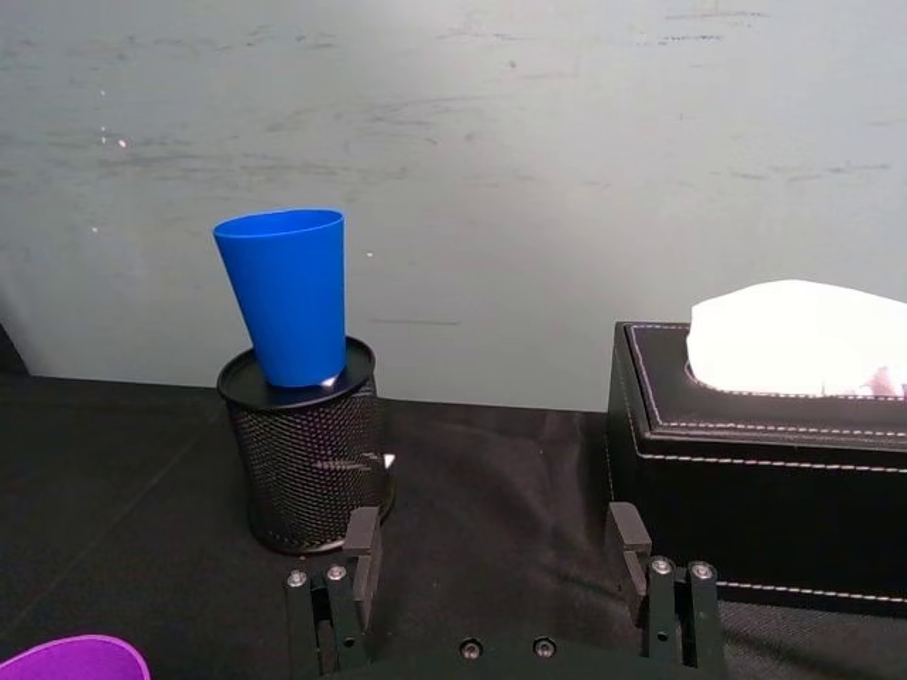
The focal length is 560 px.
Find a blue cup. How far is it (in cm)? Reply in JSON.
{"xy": [289, 298], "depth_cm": 26.1}
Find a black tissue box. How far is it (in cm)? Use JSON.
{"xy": [767, 480], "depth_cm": 23.9}
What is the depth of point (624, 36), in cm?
53.9
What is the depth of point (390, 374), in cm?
77.1
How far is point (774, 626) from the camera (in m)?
0.257
